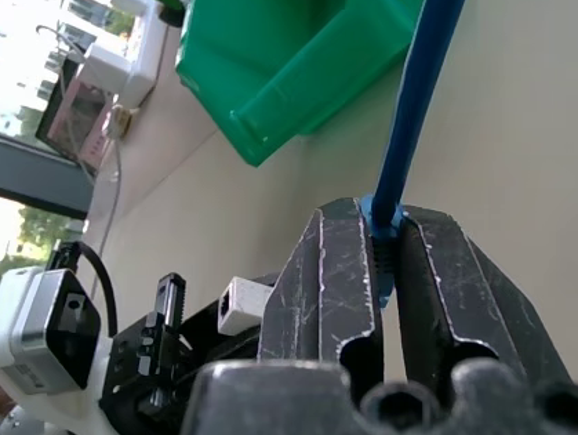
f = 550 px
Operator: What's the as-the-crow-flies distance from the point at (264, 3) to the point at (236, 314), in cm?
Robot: approximately 20.4 cm
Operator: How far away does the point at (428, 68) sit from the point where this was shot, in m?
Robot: approximately 0.074 m
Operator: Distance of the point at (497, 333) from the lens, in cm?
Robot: approximately 6.2 cm
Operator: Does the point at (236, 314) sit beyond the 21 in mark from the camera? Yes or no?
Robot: no
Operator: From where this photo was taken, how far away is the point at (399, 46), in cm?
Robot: approximately 23.0 cm
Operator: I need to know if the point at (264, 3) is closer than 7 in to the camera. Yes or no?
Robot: no
